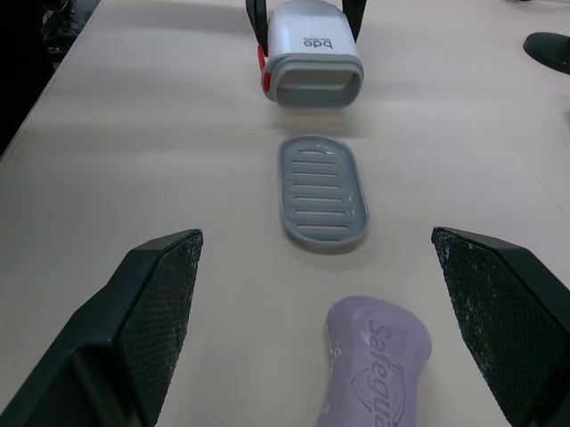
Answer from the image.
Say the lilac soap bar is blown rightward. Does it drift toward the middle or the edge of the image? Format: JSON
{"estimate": "the edge"}
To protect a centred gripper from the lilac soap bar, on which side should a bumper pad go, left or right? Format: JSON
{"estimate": "right"}
